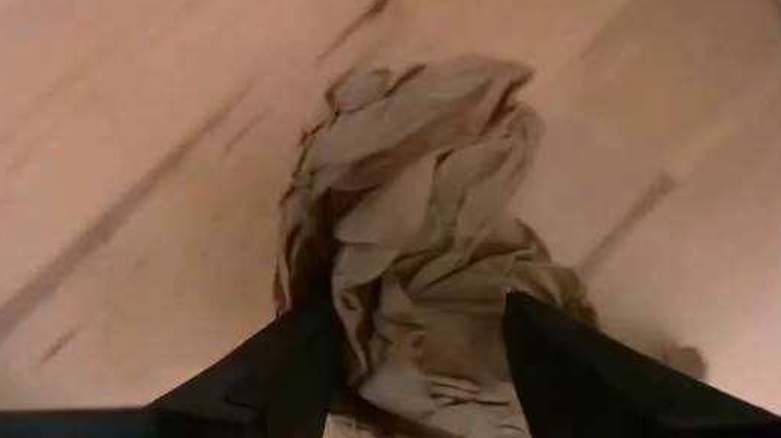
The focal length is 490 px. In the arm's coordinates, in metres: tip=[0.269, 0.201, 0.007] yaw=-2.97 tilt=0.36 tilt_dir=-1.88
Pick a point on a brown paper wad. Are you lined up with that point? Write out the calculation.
Brown paper wad: pixel (410, 257)
Going straight down, the gripper lands at: (426, 315)
Gap right in the picture ≈ -0.004 m
Gap up in the picture ≈ 0.014 m
Picture right, in the arm's axes = (cos(yaw), sin(yaw)) = (cos(-2.97), sin(-2.97)) = (-0.985, -0.171)
Picture up, in the arm's axes = (-sin(yaw), cos(yaw)) = (0.171, -0.985)
Move = gap right * picture right + gap up * picture up = -0.004 * (-0.985, -0.171) + 0.014 * (0.171, -0.985) = (0.006, -0.013) m
New position = tip + move = (0.269, 0.201) + (0.006, -0.013) = (0.275, 0.188) m
Distance to move = sqrt(0.006^2 + (-0.013)^2) = 0.014 m
Lined up (within 0.02 m)? 0.014 < 0.02, so yes
